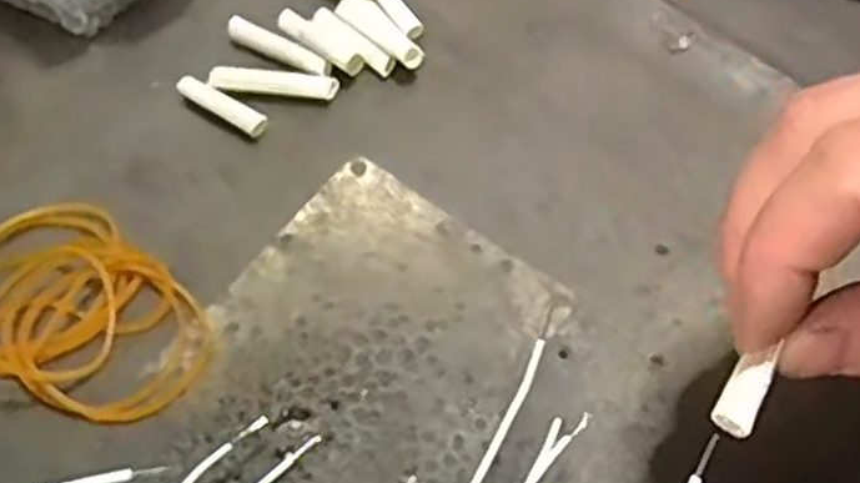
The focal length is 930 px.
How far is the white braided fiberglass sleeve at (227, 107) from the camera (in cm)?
31.4
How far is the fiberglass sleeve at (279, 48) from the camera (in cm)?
32.3
